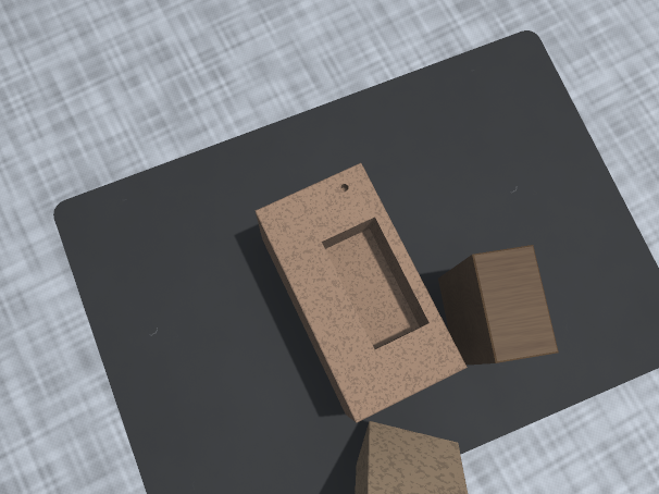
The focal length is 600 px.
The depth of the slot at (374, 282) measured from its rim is 1.0 inches.
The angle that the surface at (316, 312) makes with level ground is 0°.
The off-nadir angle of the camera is 13°.
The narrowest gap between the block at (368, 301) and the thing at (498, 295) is 0.5 inches.
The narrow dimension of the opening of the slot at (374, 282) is 1.3 inches.
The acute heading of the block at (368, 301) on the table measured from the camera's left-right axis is 64°.
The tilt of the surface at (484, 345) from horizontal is 90°.
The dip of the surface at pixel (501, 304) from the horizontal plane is 0°.
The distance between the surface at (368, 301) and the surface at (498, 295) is 2.9 inches.
